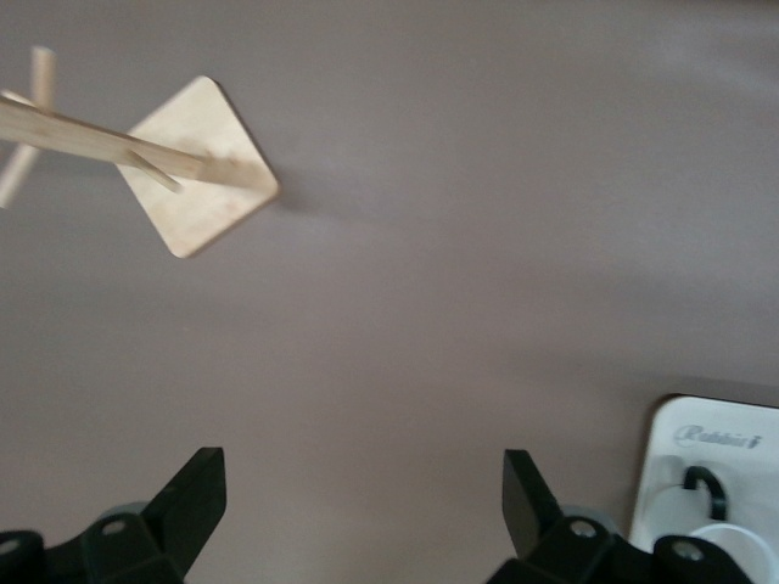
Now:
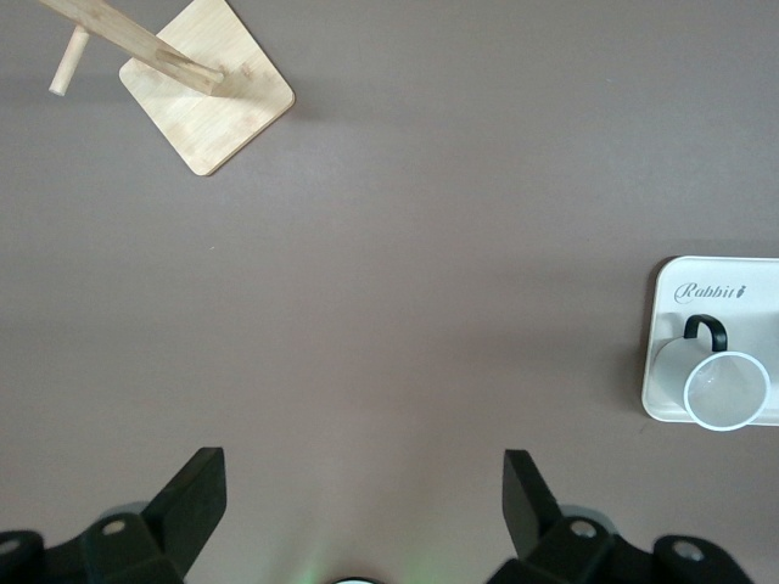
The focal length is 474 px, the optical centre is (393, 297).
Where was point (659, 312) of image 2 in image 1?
[654, 453]
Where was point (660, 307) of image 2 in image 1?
[656, 448]
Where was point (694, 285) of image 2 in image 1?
[699, 428]
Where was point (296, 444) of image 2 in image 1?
[251, 541]
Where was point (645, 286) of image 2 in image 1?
[642, 422]
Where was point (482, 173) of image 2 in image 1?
[468, 283]
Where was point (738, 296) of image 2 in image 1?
[750, 447]
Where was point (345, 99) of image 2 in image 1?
[330, 193]
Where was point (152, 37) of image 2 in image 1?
[118, 139]
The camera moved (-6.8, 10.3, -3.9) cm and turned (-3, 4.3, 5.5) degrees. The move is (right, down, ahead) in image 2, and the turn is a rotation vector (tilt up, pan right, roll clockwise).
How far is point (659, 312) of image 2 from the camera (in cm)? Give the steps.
Match in image 1: (654, 453)
Lens distortion: small
Without the rotation = (654, 453) rotated by (3, -4.3, -5.5) degrees = (618, 398)
Parallax in y = 398 - 312 = 86 px
Pixels from centre = 398 - 297 = 101 px
Depth = (focal length * move down - pixels from centre * move ahead) / parallax = (474 * 10.3 - 101 * (-3.9)) / 86 = (4882.2 - (-393.9)) / 86 = 5276.1 / 86 = 61.4 cm
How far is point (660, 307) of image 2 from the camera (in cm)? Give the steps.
Match in image 1: (656, 448)
Lens distortion: small
Without the rotation = (656, 448) rotated by (3, -4.3, -5.5) degrees = (619, 393)
Parallax in y = 393 - 307 = 86 px
Pixels from centre = 393 - 297 = 96 px
Depth = (focal length * move down - pixels from centre * move ahead) / parallax = (474 * 10.3 - 96 * (-3.9)) / 86 = (4882.2 - (-374.4)) / 86 = 5256.6 / 86 = 61.1 cm
